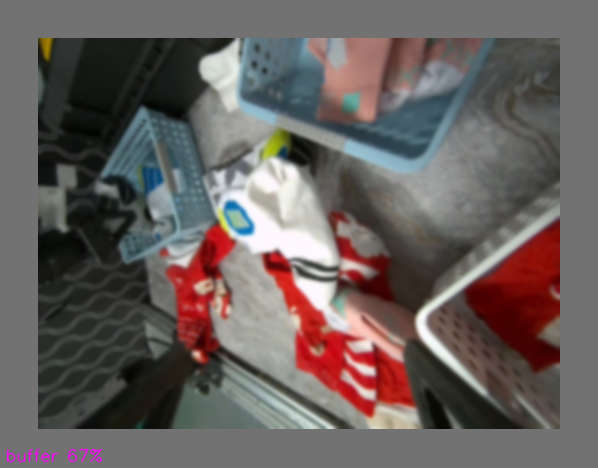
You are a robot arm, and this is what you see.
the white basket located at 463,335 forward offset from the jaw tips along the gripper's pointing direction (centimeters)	7.0
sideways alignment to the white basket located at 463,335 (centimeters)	right 14.1
